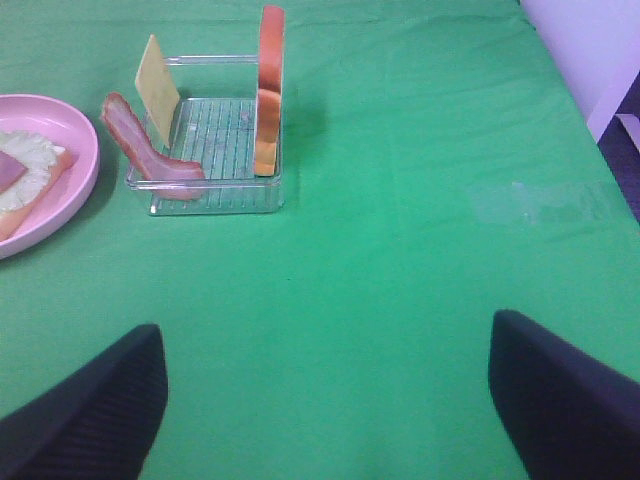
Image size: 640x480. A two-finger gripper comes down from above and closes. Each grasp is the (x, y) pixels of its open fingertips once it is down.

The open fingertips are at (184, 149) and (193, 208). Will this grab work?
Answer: Yes

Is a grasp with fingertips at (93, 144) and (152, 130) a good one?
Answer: Yes

